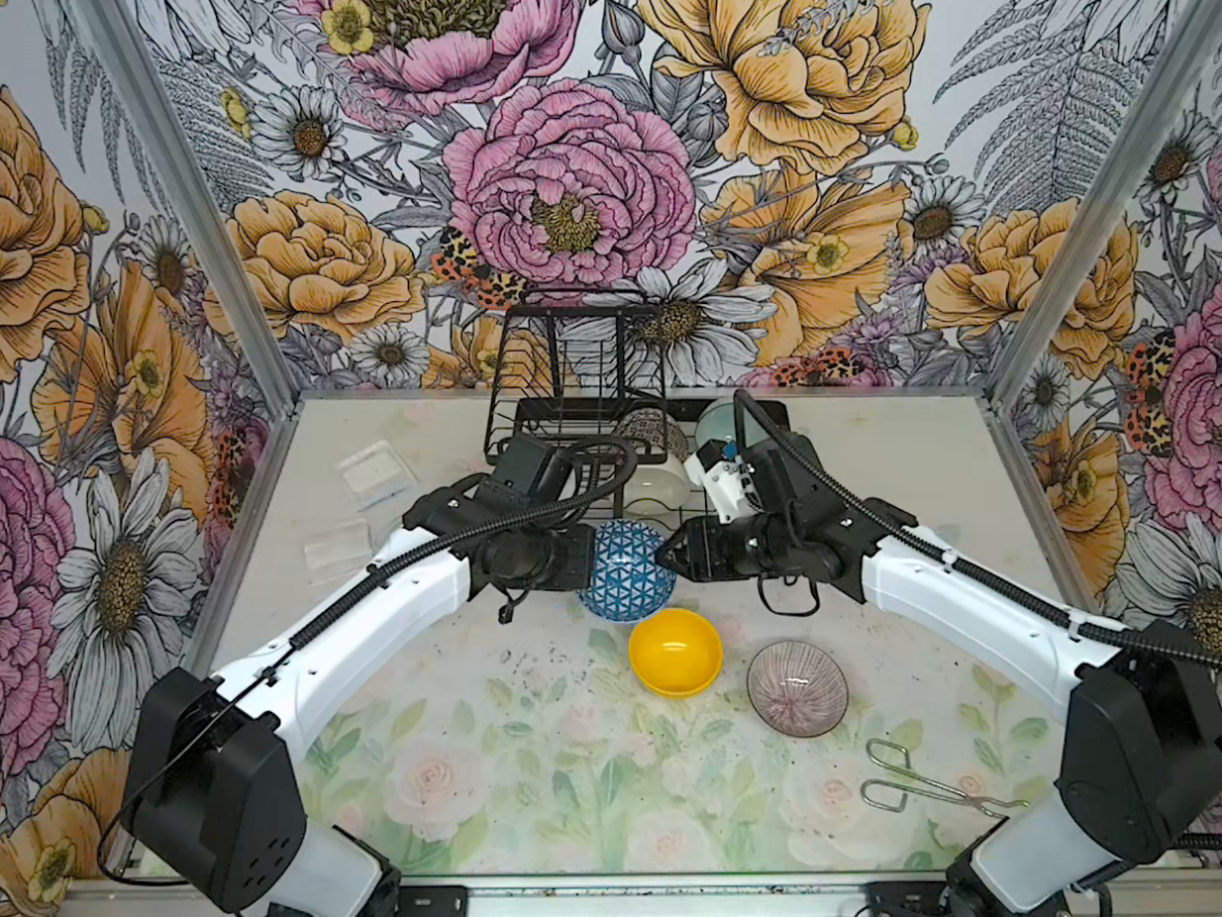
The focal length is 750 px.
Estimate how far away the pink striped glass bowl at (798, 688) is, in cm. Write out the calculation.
Actual span ~ 11.9 cm
Opposite edges: (746, 688), (849, 688)
Span in the image = 849 - 746 = 103 px
Distance = focal length * actual span / span in the image = 750 * 11.9 / 103 = 86.7 cm
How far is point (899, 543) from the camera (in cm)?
58.1
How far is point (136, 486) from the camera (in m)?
0.89
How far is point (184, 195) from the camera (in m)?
0.96
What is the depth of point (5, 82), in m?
0.70
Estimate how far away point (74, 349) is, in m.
0.79
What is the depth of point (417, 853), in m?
0.80
